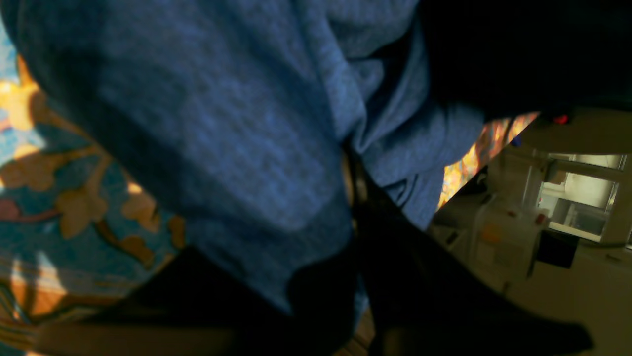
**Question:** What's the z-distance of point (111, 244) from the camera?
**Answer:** roughly 0.09 m

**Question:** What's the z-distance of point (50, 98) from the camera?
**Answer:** roughly 0.07 m

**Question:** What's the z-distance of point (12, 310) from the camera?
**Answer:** roughly 0.08 m

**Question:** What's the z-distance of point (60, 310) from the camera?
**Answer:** roughly 0.09 m

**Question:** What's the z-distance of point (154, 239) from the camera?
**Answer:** roughly 0.10 m

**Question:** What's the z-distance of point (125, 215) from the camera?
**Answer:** roughly 0.09 m

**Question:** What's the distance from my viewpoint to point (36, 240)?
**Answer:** roughly 0.08 m

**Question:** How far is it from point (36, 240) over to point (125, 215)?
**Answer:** roughly 0.02 m

